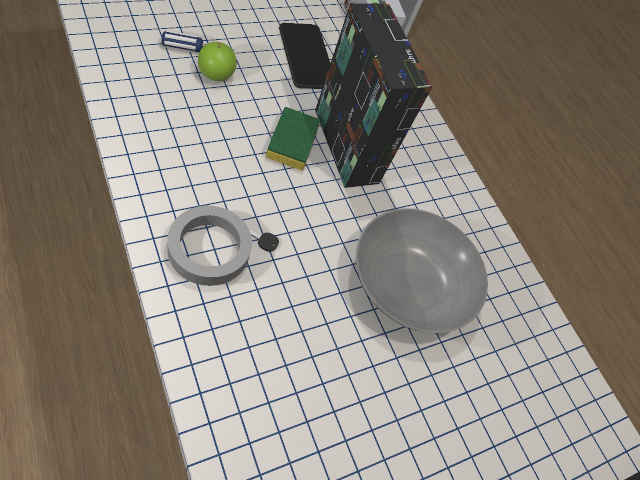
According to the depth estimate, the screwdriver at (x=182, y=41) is 89 centimeters from the camera.
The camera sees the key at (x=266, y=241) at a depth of 76 centimeters.
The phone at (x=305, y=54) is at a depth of 96 centimeters.
